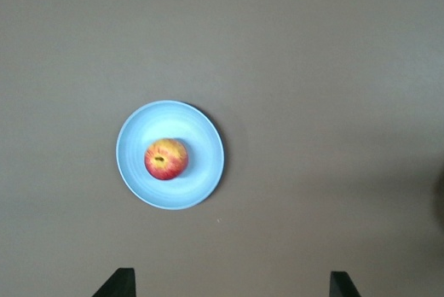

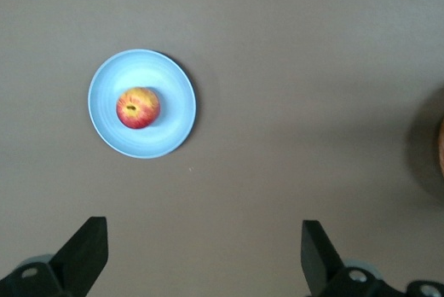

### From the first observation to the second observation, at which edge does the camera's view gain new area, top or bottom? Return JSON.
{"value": "bottom"}

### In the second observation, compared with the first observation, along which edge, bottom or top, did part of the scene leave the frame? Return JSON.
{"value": "top"}

